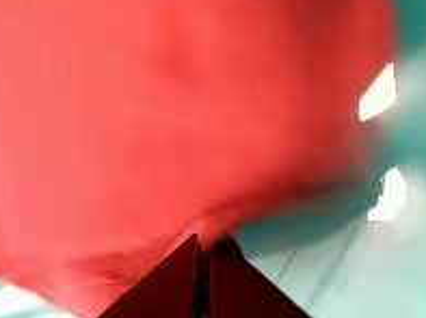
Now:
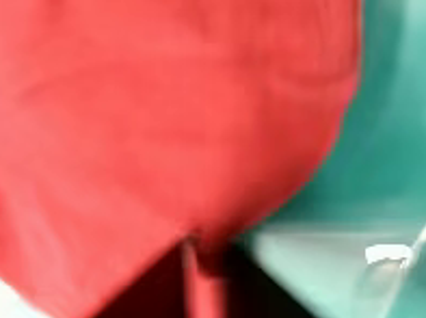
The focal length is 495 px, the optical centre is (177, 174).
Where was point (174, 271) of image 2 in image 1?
on the gripper
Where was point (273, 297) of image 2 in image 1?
on the gripper
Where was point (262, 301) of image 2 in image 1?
on the gripper
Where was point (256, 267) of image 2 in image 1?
on the gripper
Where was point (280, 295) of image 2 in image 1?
on the gripper
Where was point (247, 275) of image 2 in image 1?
on the gripper
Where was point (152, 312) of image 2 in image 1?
on the gripper
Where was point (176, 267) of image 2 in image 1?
on the gripper
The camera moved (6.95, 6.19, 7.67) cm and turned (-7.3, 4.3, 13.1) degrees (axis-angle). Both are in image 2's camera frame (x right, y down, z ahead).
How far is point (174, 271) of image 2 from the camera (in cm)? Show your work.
In image 1: it moves with the camera, so can't triangulate
Estimated depth ≈ 13.4 cm
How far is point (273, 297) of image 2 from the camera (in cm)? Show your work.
In image 1: it moves with the camera, so can't triangulate
Estimated depth ≈ 11.7 cm
